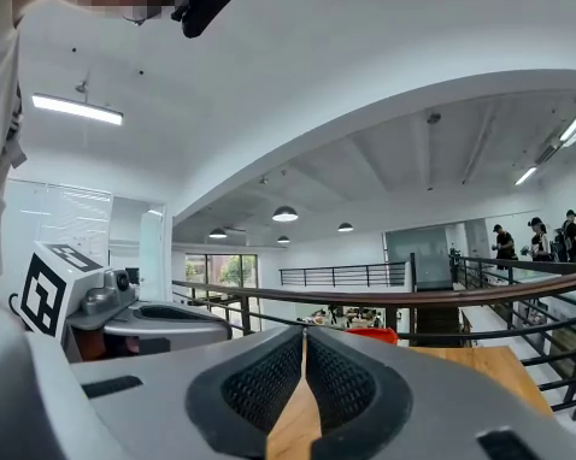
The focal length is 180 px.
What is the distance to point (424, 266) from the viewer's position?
5.513 meters

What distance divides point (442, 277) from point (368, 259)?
9.629 ft

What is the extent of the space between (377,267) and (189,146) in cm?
693.4

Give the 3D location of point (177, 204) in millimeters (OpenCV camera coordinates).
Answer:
(-2055, -495, 3158)

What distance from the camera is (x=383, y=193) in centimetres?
597.2

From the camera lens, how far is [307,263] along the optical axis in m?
8.081

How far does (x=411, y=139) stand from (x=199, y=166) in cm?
418.2

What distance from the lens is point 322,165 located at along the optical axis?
4409 millimetres

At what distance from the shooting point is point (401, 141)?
332.9 cm

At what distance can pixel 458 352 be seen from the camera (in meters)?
0.491

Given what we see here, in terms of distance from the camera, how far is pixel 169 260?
297.7 cm

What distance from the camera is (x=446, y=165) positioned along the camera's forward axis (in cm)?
388.1

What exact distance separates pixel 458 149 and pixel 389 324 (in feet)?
16.171

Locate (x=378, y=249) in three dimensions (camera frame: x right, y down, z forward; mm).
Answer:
(3483, 743, 6414)

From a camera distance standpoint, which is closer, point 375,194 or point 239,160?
point 239,160

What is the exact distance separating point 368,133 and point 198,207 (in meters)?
3.458

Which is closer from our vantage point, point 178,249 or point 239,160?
point 239,160

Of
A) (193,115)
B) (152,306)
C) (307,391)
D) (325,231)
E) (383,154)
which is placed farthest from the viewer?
(325,231)

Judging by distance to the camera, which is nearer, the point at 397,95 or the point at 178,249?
the point at 397,95

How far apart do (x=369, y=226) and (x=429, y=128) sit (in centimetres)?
419.2

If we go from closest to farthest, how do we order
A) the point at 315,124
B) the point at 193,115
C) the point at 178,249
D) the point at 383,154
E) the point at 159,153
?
the point at 315,124 → the point at 193,115 → the point at 159,153 → the point at 383,154 → the point at 178,249

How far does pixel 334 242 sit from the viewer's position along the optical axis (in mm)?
7483

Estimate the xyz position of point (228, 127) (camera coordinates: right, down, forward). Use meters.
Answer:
(-0.835, -1.418, 2.309)
